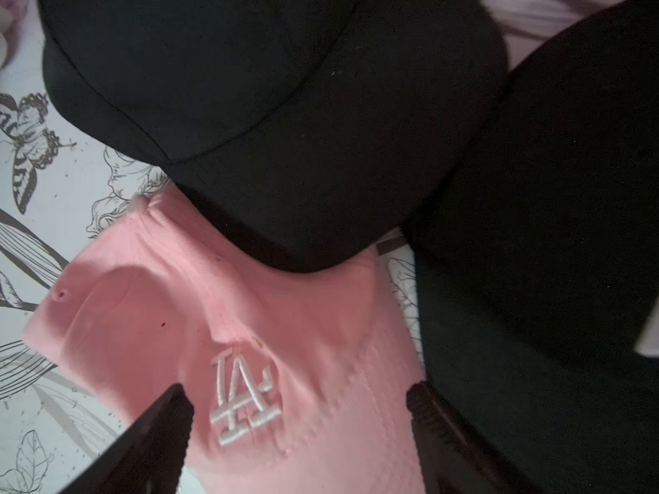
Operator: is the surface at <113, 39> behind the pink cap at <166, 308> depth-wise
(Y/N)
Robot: N.
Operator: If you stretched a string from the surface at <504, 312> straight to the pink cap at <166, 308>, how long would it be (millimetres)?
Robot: 156 mm.
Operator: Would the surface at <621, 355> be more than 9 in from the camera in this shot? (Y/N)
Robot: N.
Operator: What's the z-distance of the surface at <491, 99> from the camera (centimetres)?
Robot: 12.9 cm.
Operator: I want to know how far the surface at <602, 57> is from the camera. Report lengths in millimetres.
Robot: 110 mm.
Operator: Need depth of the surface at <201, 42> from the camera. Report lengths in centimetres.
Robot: 11.5 cm.
